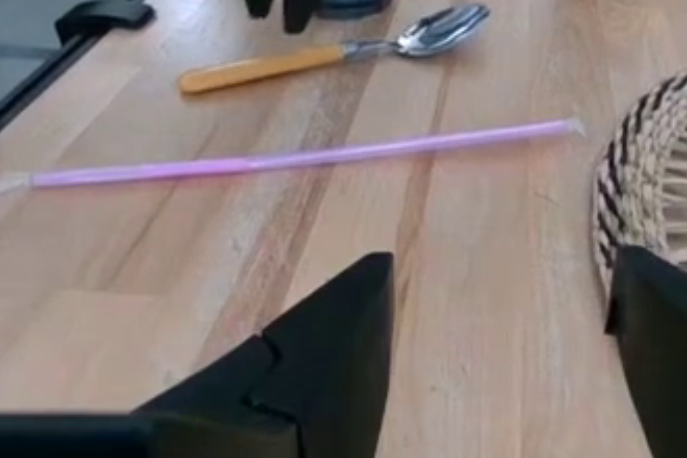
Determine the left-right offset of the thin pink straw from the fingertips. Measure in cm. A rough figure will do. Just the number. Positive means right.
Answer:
-14
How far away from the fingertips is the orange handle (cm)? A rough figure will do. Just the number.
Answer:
32
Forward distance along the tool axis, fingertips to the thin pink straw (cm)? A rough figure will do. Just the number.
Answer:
21
